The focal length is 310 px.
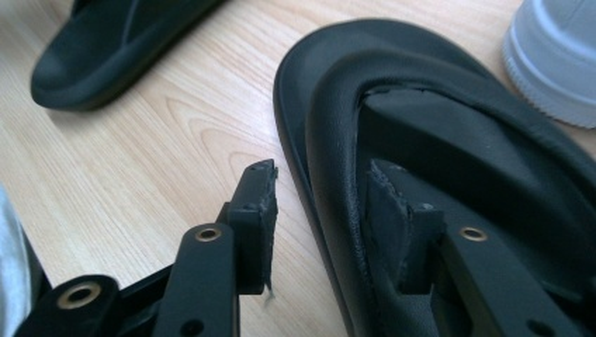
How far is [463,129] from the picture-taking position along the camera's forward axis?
147 mm

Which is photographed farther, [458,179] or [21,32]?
[21,32]

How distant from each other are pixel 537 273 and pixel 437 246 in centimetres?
7.4

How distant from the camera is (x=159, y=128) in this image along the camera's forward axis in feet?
0.695

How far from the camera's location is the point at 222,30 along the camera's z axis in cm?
24.1

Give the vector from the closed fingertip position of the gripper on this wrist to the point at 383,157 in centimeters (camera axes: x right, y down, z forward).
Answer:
(3.6, -1.2, 4.9)

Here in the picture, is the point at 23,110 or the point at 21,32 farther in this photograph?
the point at 21,32

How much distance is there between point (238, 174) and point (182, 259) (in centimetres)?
12.0

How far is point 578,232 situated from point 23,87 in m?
0.392

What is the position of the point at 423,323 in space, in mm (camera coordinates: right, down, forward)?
(42, 52, 102)

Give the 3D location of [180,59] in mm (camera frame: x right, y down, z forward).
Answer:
(-91, -85, 237)

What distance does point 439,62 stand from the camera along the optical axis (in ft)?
0.521

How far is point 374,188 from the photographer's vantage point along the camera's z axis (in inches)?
3.72

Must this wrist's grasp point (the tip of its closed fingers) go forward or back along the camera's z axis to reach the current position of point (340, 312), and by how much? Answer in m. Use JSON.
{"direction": "forward", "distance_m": 0.026}

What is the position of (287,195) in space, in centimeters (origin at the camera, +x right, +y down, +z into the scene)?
(-0.5, 1.5, 16.8)

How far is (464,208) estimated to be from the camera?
0.464 ft

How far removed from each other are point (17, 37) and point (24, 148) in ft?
0.519

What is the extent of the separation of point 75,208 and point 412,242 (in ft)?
0.700

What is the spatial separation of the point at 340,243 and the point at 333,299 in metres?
0.059

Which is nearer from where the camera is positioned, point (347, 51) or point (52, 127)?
point (347, 51)

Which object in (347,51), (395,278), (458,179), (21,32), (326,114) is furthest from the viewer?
(21,32)

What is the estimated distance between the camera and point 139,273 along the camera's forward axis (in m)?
0.169

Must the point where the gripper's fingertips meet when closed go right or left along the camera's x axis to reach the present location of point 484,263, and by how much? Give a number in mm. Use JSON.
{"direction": "right", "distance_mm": 28}

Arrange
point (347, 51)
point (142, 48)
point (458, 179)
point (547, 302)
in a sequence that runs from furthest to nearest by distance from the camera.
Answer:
point (142, 48) > point (347, 51) > point (458, 179) > point (547, 302)

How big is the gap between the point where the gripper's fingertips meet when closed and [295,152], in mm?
56

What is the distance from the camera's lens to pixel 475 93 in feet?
0.476

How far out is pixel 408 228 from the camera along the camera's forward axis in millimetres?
74
